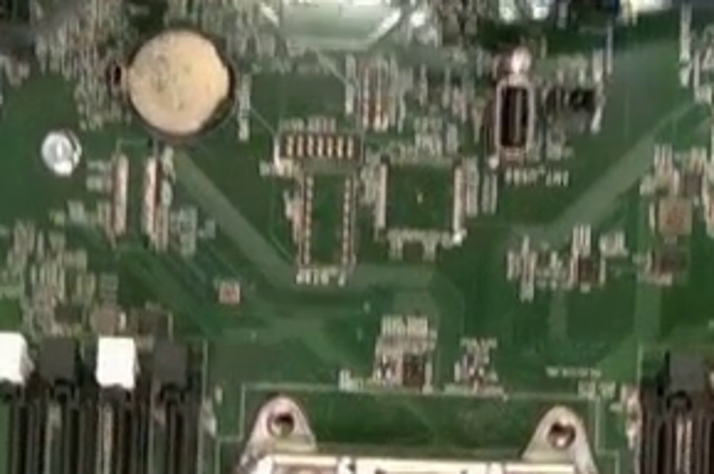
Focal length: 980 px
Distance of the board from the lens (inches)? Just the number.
7.8
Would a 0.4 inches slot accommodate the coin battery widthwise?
no
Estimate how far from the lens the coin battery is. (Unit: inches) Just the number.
7.5
